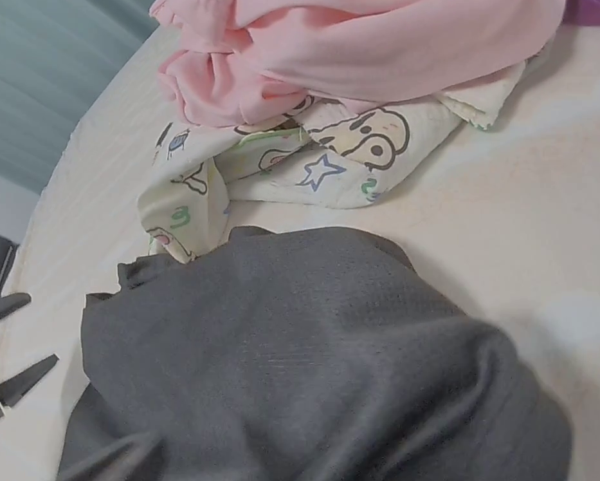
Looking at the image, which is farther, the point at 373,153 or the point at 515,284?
the point at 373,153

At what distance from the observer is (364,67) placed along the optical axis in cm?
11.5

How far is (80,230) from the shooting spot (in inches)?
18.29

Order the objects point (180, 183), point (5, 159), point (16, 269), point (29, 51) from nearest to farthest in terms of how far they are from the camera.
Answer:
point (180, 183)
point (16, 269)
point (29, 51)
point (5, 159)

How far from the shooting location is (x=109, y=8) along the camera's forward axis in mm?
1165

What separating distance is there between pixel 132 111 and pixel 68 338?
44.7 cm

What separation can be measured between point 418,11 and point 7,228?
2.858 meters

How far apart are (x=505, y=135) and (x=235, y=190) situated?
14.8 centimetres

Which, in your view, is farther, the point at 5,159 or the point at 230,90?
the point at 5,159

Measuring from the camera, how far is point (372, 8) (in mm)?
97

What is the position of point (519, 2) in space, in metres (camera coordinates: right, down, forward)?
(0.078, -0.083, 0.093)

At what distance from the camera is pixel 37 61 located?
4.261 feet

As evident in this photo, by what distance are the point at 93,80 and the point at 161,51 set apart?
118.0cm

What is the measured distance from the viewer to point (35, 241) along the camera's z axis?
0.812 m

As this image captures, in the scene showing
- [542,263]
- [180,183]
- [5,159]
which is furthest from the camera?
[5,159]

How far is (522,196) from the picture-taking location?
11.2cm

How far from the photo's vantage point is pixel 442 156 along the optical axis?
0.139m

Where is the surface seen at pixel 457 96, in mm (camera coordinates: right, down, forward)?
(63, -57, 122)

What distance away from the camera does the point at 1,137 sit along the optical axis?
1657 mm

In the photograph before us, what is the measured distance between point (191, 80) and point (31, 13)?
5.872 feet

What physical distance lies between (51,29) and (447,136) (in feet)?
6.149

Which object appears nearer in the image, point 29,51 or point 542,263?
point 542,263

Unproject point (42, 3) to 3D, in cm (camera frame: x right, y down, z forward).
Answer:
(-111.5, -110.4, 106.1)
